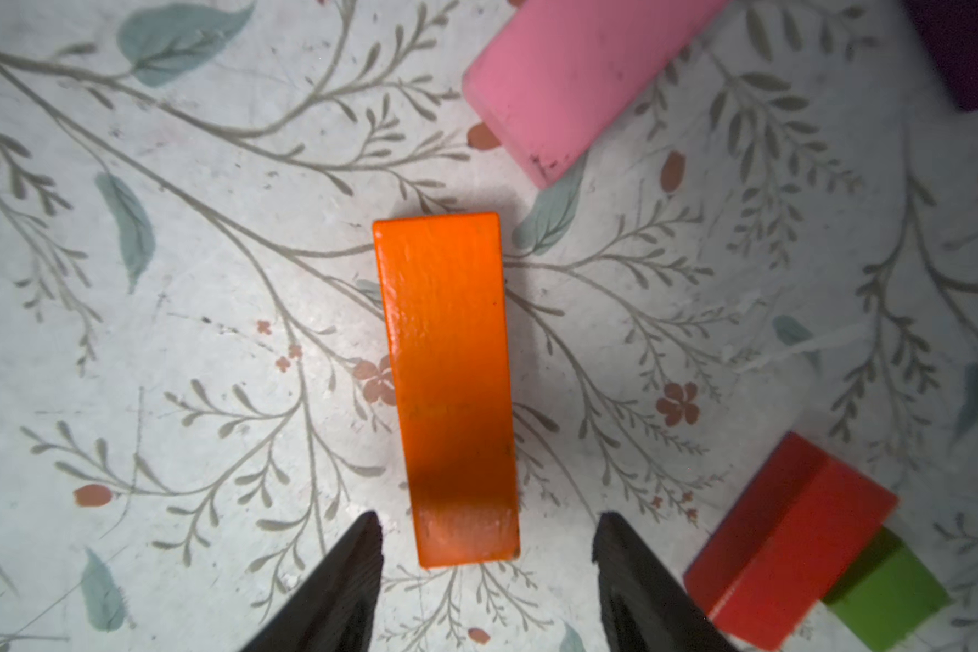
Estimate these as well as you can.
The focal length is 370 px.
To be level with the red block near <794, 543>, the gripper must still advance 0.8 centimetres.
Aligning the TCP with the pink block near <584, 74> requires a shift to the right.
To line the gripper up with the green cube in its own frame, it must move 3.2 centimetres down.
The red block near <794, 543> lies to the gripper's right.
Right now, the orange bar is 3.8 centimetres from the gripper tips.
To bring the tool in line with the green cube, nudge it right.
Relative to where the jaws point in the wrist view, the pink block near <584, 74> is 9.7 centimetres up.
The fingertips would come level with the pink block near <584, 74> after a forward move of 2.8 centimetres.
